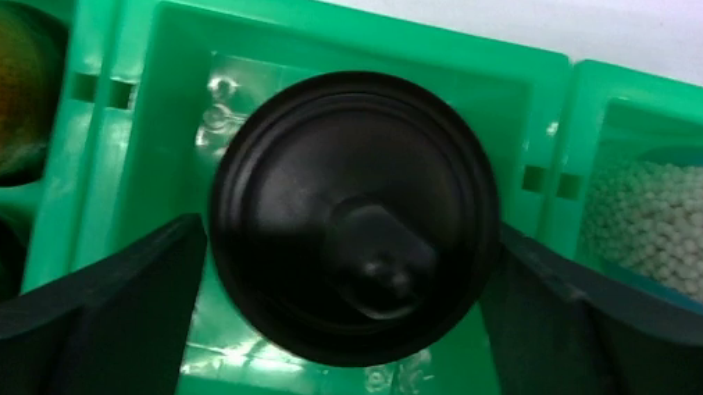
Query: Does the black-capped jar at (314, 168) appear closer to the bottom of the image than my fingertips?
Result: No.
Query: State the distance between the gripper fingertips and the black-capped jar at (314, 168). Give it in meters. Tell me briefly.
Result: That's about 0.047 metres.
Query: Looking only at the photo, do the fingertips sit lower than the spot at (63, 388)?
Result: No.
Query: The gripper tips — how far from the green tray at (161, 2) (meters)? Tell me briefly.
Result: I'd put it at 0.074 metres.
